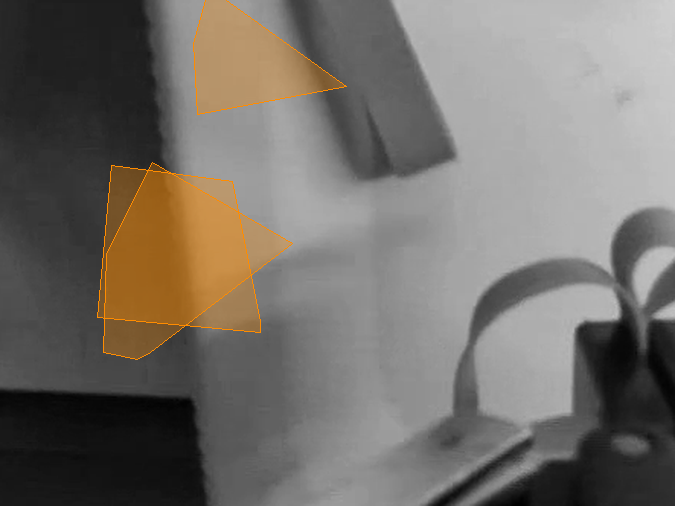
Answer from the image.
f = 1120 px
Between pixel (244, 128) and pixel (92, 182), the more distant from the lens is pixel (92, 182).
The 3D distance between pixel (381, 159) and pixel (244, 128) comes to 29 mm.
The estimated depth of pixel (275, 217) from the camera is 247 mm.
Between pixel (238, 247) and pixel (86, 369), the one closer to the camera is pixel (238, 247).
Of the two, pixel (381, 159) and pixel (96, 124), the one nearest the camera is pixel (381, 159).
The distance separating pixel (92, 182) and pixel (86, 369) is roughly 80 mm.
